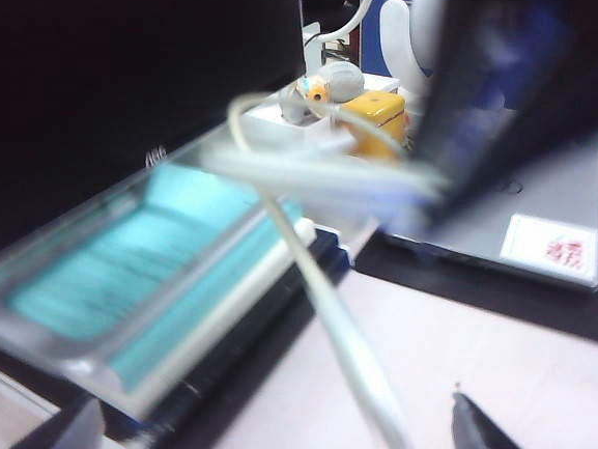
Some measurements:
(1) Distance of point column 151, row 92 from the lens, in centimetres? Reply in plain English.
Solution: 36.1 centimetres, roughly.
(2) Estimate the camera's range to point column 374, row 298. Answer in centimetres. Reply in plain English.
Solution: Looks like 49.6 centimetres.
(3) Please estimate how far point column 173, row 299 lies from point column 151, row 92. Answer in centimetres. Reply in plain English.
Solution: Roughly 15.8 centimetres in a straight line.
